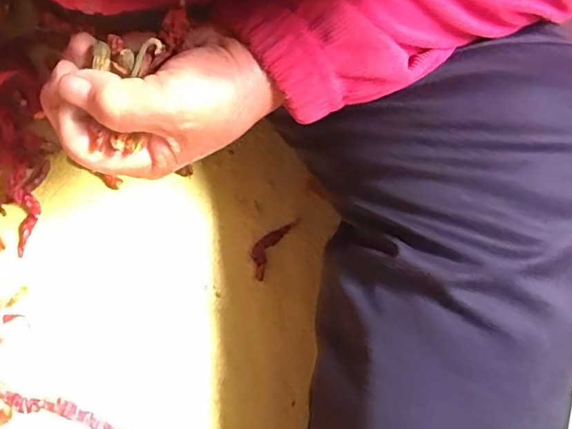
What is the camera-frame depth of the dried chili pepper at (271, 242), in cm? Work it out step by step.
Edge pixels: (297, 218), (258, 281)
Real size across the line of sight ≈ 5.1 cm
Size in pixels = √((297 − 258)² + (281 − 218)²) = 74 px
Focal length ≈ 520 px
Distance = focal length × real size ÷ size in pixels = 520 × 5.1 ÷ 74 = 35.8 cm
